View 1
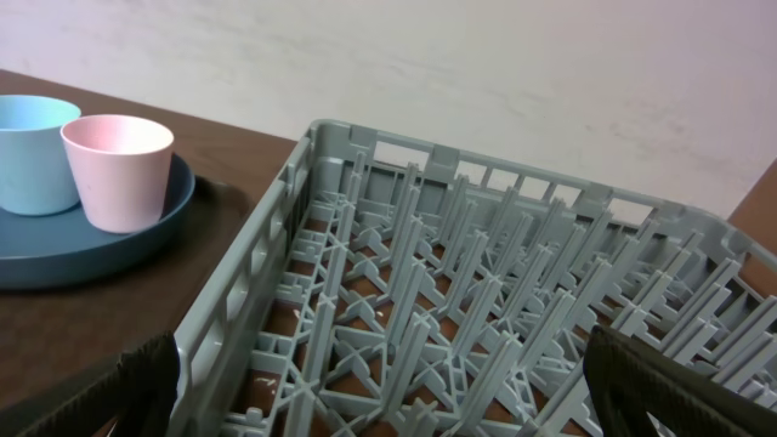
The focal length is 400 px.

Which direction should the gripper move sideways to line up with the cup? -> Left
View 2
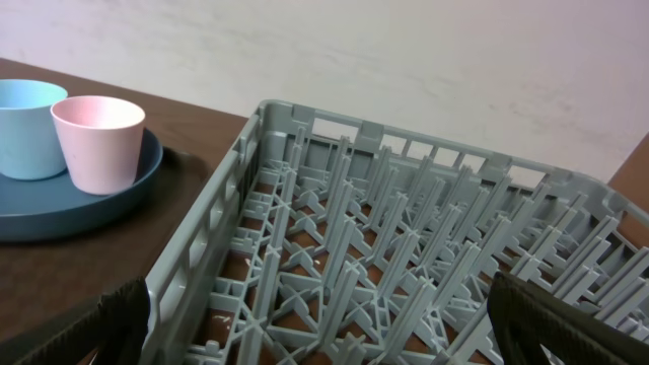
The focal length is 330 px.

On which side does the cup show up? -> Left
